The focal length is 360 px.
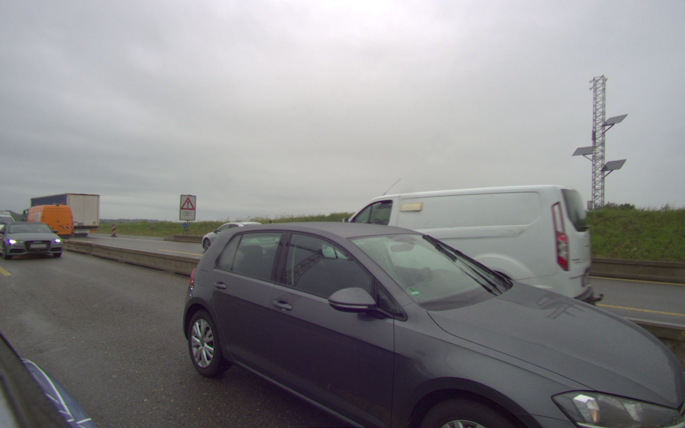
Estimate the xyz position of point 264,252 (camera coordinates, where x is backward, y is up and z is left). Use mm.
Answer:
(-4490, -483, 913)

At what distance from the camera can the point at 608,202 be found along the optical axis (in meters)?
4.27

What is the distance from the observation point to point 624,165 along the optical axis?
164 inches

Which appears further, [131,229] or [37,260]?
[131,229]

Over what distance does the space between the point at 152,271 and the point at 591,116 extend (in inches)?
440

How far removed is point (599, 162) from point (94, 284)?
10.2 meters

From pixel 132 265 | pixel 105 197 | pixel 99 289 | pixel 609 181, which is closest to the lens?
pixel 609 181

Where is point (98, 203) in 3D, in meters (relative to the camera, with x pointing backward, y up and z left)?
(-32.59, 0.87, 21.85)

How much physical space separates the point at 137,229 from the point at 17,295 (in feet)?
162

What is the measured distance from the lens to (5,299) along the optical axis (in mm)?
6940

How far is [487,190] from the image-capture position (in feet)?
17.3

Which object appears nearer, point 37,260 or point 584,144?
point 584,144

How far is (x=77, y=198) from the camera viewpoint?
31.4 metres

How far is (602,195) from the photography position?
170 inches

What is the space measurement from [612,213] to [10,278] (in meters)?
13.4

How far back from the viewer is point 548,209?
4672mm

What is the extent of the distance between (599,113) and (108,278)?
436 inches

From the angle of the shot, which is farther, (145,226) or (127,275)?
(145,226)

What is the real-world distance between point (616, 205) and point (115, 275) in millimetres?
11350

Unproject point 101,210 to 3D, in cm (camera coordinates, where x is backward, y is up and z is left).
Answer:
(-3281, 17, 2169)

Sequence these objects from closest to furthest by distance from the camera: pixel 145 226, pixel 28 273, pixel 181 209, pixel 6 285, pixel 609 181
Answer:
pixel 609 181 < pixel 6 285 < pixel 28 273 < pixel 181 209 < pixel 145 226

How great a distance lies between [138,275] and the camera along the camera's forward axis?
10.1 metres

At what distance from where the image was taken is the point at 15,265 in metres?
12.3
